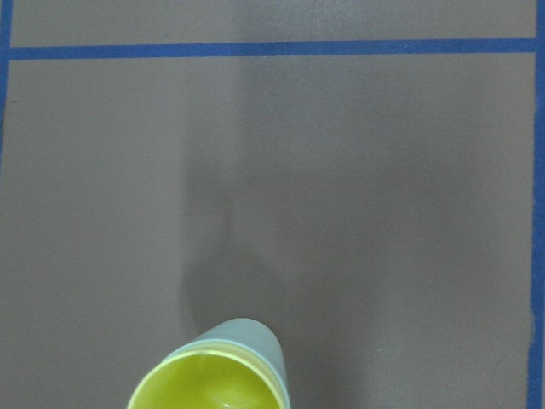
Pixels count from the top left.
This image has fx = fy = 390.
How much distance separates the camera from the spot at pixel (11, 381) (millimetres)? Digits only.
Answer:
300
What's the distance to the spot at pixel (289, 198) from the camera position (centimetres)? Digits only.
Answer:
29
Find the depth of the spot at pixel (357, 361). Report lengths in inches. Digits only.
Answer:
11
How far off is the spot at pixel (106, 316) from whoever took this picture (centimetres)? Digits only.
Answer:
30
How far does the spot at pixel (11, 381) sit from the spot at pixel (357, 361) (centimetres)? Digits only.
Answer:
26
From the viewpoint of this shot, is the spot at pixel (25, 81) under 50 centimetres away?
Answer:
Yes.
